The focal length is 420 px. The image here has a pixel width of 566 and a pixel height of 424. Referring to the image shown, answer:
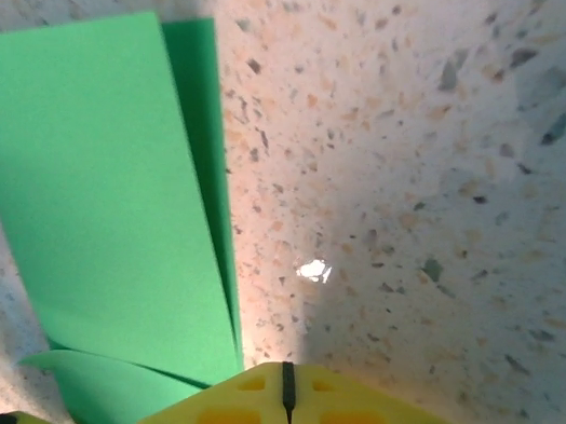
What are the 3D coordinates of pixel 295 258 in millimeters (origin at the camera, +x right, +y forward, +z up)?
(3, 88, -10)

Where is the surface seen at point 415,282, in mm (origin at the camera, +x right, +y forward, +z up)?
(24, 75, -13)

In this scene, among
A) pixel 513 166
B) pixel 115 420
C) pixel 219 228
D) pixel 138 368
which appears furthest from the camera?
pixel 115 420

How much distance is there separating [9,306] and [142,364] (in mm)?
88

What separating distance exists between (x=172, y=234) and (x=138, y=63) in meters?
0.039

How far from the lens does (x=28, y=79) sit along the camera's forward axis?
103 mm

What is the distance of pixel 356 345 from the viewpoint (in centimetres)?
8.6

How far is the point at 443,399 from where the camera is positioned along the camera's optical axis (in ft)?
0.259

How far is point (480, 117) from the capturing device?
0.062m

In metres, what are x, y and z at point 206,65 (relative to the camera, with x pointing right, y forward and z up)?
(-0.015, 0.085, 0.029)

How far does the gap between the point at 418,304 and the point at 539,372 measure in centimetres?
2.2

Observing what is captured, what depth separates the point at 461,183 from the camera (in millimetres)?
66

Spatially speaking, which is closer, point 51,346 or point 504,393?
point 504,393

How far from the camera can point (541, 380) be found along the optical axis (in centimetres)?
6.8

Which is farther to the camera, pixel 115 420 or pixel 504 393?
pixel 115 420

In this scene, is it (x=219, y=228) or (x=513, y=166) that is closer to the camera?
(x=513, y=166)

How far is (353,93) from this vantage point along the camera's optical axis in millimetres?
71

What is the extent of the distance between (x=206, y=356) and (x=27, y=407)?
15.6cm

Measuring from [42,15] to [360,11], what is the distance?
85 mm

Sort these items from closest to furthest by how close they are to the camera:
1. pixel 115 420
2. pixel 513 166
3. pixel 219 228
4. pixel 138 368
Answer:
pixel 513 166, pixel 219 228, pixel 138 368, pixel 115 420

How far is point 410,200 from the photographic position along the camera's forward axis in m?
0.071

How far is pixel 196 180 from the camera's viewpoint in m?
0.093
